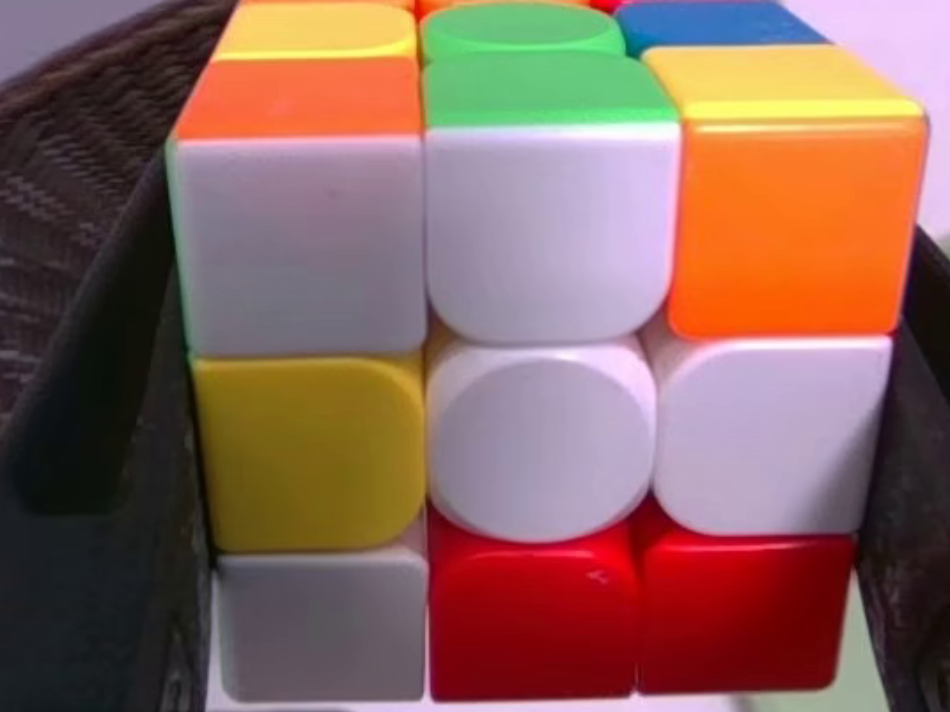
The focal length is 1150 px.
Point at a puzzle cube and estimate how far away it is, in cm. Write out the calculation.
Position in the image: (536, 356)
Endpoints: (428, 441), (654, 441)
Size in pixels = 654 - 428 = 226 px
Physical size ≈ 2.0 cm
Distance from the camera = focal length · physical size / size in pixels = 1150 · 2.0 / 226 = 10.2 cm
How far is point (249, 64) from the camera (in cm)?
10.7
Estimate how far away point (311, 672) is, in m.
0.110
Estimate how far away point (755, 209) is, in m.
0.093
